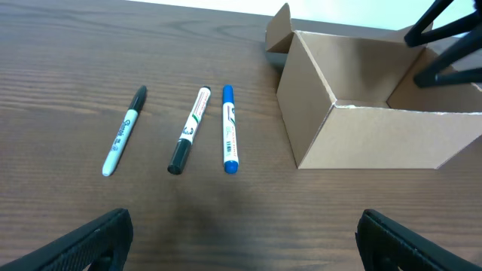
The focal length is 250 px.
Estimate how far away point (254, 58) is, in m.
0.433
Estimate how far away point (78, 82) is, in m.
0.325
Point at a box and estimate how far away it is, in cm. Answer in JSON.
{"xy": [367, 121], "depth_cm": 22.1}
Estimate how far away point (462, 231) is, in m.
0.257
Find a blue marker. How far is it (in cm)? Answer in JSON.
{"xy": [231, 161], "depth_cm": 25.6}
